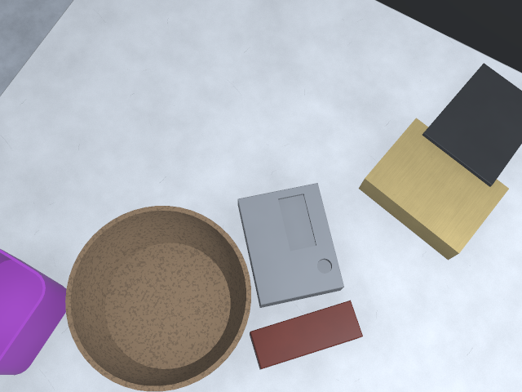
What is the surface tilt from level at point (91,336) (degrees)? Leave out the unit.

77

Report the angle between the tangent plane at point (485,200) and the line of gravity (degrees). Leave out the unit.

90

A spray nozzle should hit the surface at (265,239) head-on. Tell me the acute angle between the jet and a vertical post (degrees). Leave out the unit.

0

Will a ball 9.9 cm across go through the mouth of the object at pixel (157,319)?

Yep.

